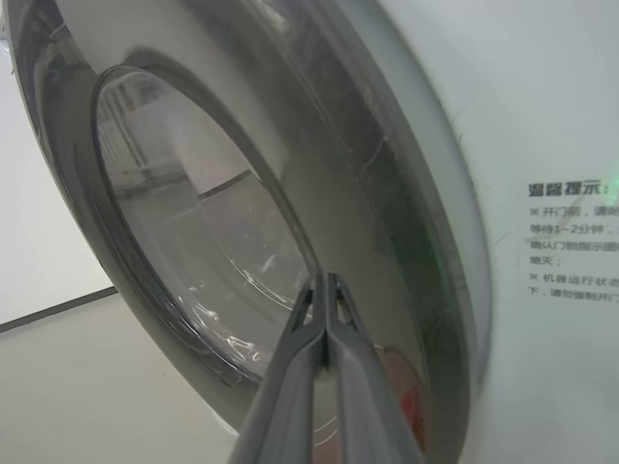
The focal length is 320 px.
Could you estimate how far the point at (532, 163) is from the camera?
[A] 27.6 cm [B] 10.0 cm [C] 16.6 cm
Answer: B
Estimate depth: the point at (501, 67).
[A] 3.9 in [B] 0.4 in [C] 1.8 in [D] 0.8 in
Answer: A
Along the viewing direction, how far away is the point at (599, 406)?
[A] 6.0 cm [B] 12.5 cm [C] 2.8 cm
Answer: B
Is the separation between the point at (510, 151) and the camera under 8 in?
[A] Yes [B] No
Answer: A
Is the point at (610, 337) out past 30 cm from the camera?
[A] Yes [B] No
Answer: B
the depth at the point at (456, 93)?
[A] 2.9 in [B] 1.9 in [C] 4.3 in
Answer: C
